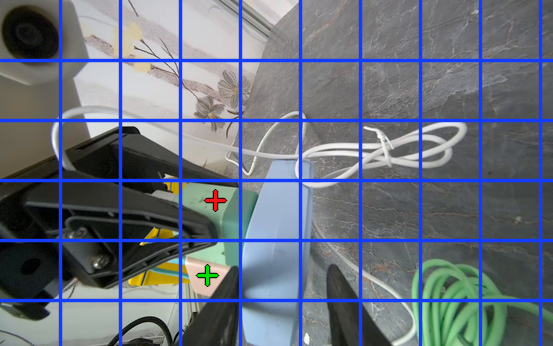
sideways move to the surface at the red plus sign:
left: 34 millimetres
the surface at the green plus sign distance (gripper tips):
45 millimetres
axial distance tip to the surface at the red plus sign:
20 millimetres
